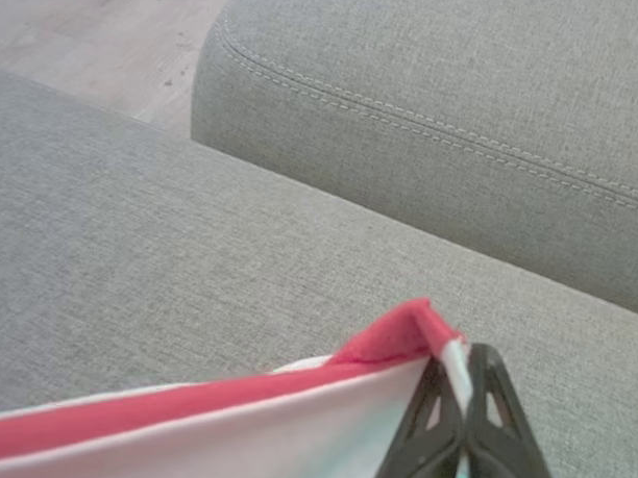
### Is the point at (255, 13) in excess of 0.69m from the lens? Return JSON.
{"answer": false}

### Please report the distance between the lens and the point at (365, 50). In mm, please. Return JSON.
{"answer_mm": 339}

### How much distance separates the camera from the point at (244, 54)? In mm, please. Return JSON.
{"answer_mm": 367}

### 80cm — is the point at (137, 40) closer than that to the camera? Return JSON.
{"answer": false}

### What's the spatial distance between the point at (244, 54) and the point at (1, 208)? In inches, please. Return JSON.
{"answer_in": 7.5}

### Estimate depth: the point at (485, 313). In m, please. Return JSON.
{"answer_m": 0.185}

